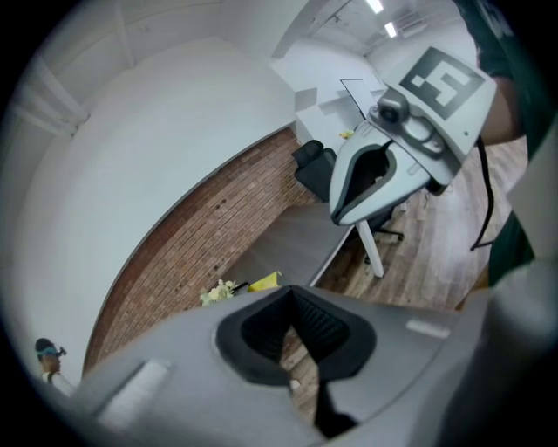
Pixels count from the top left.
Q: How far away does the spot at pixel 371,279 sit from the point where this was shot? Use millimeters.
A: 962 millimeters
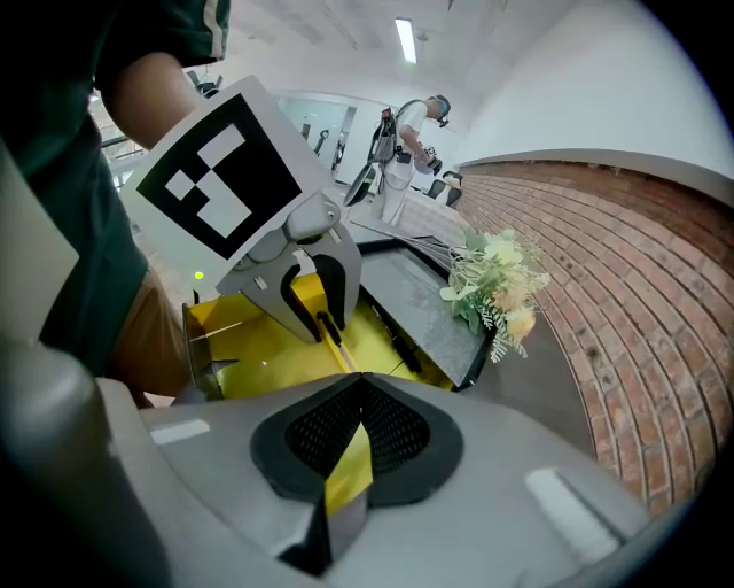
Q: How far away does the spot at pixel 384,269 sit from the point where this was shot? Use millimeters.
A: 241 millimeters
